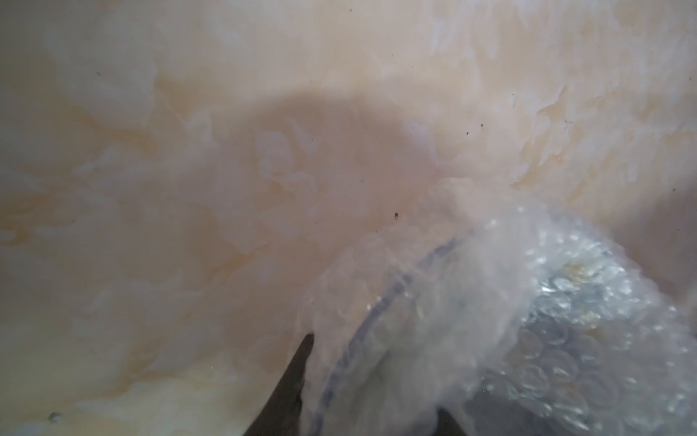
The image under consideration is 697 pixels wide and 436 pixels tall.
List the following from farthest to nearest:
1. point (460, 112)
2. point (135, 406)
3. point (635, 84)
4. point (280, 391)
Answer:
point (635, 84), point (460, 112), point (135, 406), point (280, 391)

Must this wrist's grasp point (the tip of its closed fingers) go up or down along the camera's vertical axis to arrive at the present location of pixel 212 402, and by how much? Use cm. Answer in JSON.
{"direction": "down", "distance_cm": 1.8}

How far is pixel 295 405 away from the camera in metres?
0.062

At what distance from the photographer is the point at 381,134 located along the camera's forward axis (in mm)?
104

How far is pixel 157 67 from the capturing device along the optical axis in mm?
74

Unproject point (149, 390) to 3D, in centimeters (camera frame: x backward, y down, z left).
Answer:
(-8.6, 5.9, 7.1)

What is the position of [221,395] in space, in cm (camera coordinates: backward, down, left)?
(-9.5, 6.7, 5.1)

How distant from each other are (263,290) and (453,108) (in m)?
0.113

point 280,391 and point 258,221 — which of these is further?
point 258,221

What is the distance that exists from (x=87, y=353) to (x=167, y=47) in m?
0.094

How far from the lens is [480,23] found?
114 millimetres

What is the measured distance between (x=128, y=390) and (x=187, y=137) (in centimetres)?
8.4

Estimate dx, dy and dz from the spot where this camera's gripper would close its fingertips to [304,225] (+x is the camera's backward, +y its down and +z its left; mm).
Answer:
(-2, -46, 18)

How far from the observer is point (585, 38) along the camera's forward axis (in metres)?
0.141

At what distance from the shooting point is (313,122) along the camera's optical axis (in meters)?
0.093

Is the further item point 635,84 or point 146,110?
point 635,84

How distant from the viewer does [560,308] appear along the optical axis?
0.400ft

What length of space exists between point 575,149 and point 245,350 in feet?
0.686

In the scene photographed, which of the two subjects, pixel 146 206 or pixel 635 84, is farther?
pixel 635 84

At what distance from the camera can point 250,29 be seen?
3.21 inches

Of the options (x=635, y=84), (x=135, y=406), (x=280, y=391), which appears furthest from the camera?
(x=635, y=84)

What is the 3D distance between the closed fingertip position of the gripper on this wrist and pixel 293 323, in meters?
0.026

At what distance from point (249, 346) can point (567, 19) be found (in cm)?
22.2

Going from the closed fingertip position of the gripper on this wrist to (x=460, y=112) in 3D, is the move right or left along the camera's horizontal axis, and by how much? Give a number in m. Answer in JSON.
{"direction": "right", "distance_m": 0.053}

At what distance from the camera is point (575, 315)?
12.3cm

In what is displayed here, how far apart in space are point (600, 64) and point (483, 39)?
9.6 cm

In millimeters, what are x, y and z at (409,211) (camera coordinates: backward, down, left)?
(-114, -1, -27)
